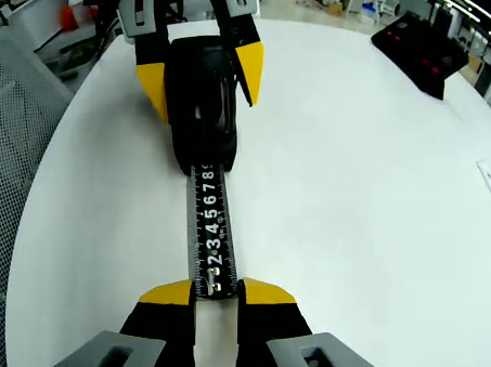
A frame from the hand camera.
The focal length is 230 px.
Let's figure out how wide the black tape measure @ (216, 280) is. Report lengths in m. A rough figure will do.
~0.02m
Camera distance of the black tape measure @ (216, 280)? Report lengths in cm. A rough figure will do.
~11cm
